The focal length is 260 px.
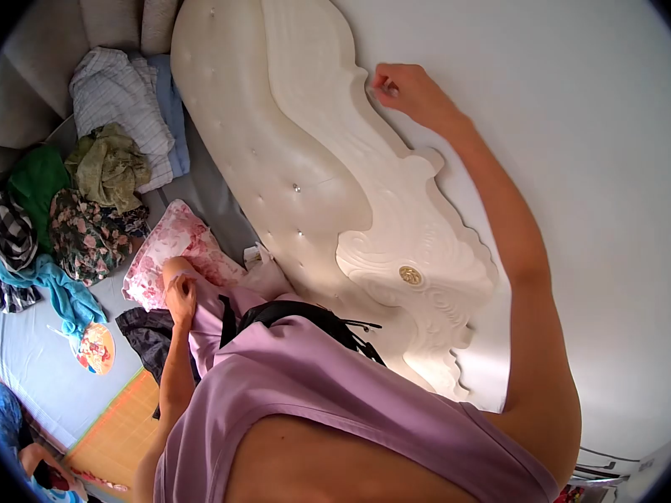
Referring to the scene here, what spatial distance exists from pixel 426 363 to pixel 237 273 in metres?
0.71

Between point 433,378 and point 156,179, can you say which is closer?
point 156,179

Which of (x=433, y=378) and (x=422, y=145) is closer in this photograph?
(x=422, y=145)

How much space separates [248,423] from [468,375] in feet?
2.84

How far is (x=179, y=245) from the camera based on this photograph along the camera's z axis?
2.180 feet

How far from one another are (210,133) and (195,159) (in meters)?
0.12

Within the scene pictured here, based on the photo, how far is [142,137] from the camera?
512 mm

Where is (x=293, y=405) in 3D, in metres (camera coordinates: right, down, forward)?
(-0.040, 0.146, 0.212)

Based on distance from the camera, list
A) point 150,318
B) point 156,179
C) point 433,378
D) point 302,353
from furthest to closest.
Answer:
point 433,378 > point 150,318 > point 156,179 > point 302,353

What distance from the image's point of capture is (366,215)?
0.52 metres

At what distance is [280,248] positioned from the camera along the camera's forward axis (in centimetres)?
79.4

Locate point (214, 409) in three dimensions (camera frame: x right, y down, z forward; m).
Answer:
(-0.111, 0.145, 0.184)

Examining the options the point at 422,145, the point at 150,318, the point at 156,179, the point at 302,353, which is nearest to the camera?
the point at 302,353

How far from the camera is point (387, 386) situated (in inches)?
8.26

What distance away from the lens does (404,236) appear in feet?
1.63

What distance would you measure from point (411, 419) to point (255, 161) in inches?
23.49

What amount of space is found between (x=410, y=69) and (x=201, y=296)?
612mm

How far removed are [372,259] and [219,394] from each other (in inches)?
18.39

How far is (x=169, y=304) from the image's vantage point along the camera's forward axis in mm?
499

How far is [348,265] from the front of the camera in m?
0.70

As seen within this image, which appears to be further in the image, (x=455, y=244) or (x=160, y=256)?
(x=160, y=256)

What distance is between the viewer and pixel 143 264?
623 mm

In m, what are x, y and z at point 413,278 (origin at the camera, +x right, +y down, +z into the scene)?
(0.174, 0.061, 0.557)
